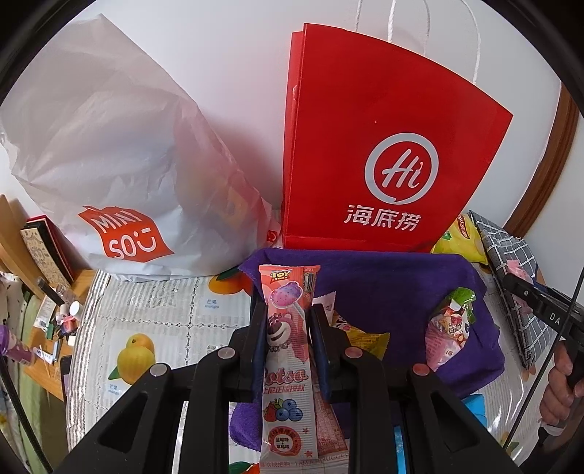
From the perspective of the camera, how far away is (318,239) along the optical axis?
0.881ft

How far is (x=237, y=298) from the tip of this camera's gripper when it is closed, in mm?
144

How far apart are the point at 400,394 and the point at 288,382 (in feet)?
0.147

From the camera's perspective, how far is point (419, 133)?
0.511 ft

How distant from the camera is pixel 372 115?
0.488 feet

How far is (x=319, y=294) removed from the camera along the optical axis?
26.8 cm

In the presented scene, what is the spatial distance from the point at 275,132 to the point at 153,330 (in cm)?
29.4

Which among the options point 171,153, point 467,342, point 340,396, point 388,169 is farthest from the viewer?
point 467,342

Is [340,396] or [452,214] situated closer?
[340,396]

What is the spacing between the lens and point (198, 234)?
0.197 metres

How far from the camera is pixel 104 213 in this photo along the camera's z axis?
5.75 inches

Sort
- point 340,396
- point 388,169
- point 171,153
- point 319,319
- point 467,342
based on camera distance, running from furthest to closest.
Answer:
point 467,342
point 388,169
point 171,153
point 319,319
point 340,396

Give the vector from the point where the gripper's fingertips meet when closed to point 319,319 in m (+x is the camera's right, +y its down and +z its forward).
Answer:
(0.015, -0.005, -0.033)

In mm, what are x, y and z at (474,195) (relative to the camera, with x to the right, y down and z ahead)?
(415, -128, 358)

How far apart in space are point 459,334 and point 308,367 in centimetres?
20.6

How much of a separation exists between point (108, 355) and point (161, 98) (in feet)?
0.913

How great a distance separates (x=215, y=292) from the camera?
26.1 centimetres

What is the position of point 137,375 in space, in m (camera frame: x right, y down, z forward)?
(-0.169, 0.137, 0.182)

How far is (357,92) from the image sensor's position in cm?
13.3

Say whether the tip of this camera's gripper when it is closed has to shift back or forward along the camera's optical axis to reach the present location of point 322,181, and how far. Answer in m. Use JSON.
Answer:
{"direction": "forward", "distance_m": 0.074}

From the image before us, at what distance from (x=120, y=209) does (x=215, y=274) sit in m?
0.147

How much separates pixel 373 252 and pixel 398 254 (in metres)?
0.039

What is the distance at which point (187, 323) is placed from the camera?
0.760ft

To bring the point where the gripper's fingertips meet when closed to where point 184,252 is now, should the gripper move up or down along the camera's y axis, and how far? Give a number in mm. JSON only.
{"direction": "up", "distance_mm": 35}

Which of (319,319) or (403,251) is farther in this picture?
(403,251)

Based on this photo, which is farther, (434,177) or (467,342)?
(467,342)

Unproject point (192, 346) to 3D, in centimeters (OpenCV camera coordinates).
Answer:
(-10.5, 10.3, 21.6)
